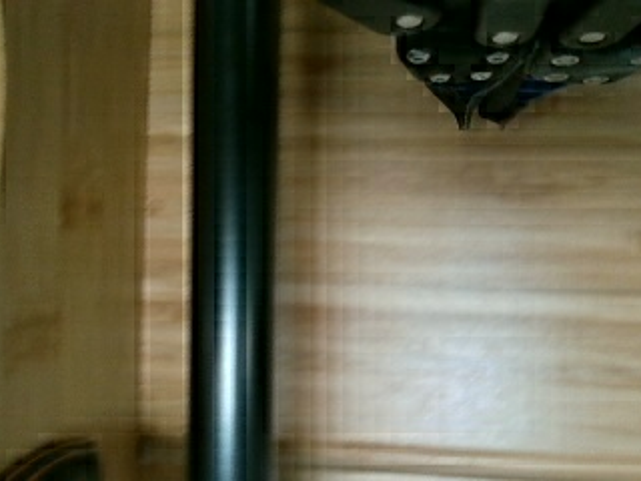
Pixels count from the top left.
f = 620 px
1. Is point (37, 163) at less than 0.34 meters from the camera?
yes
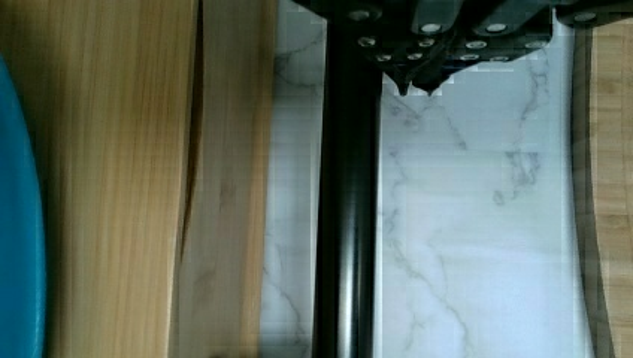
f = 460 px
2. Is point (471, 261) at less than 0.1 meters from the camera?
no
